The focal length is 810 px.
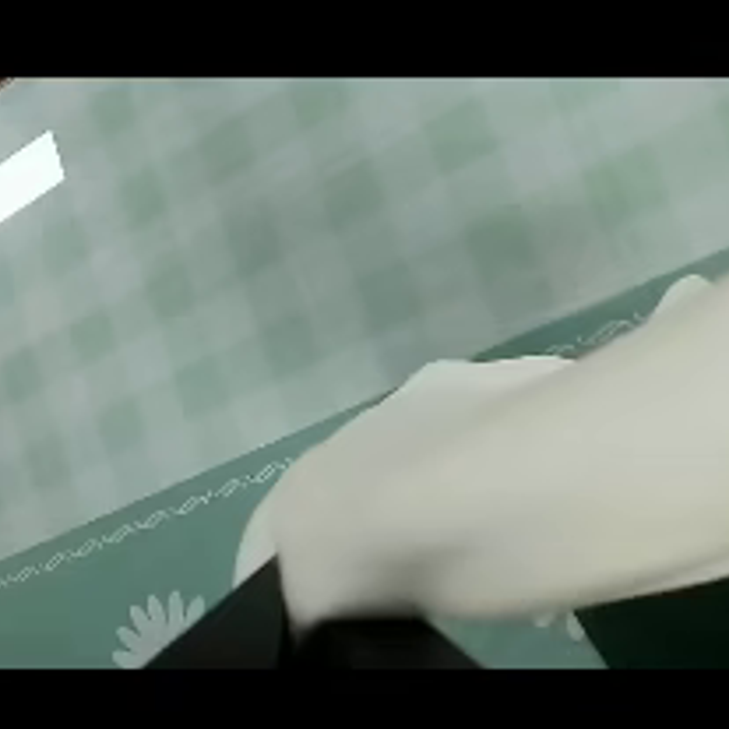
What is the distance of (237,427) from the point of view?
1.914ft

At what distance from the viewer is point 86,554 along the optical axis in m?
0.617

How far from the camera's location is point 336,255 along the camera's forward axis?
1.858 ft

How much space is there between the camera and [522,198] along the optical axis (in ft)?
1.721

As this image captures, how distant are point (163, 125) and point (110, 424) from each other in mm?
231

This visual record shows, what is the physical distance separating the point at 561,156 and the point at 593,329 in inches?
4.30

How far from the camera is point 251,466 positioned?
575mm

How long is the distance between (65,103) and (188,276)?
0.602 feet

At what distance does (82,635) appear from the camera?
0.611m

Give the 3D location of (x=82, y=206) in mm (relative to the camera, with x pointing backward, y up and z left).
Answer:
(-630, 125, 222)

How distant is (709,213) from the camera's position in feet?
1.607

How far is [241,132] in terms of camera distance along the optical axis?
1.927ft

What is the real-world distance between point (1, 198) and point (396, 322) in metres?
0.356

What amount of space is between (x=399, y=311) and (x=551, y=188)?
121 millimetres

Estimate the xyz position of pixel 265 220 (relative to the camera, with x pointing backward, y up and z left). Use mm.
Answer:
(-580, 103, 71)

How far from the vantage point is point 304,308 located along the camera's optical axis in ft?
1.877

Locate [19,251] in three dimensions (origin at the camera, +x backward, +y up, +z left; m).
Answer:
(-0.649, 0.093, 0.282)

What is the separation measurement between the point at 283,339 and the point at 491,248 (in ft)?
0.513
